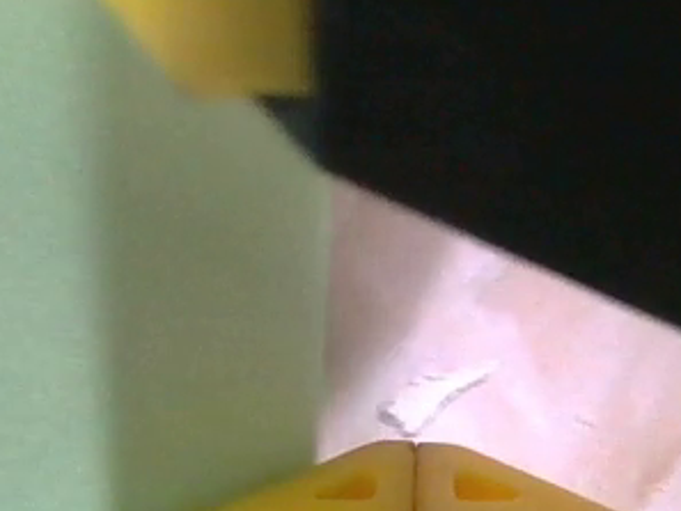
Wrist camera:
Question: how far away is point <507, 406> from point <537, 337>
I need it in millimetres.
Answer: Around 9 millimetres, point to point.

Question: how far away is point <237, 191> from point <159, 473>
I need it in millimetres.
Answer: Around 27 millimetres, point to point.

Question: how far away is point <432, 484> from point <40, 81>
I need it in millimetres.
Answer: Around 48 millimetres, point to point.

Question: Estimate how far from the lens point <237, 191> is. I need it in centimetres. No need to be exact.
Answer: It's about 8 centimetres away.

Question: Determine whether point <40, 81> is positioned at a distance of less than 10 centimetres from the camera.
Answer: yep

